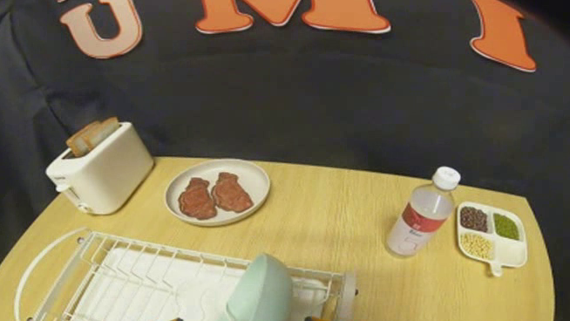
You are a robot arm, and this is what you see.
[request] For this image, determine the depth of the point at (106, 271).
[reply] Around 37.0 cm.
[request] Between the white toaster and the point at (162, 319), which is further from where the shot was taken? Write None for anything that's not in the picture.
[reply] The white toaster.
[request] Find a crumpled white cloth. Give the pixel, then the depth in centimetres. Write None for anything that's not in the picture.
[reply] None
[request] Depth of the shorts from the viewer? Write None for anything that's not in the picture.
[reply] None
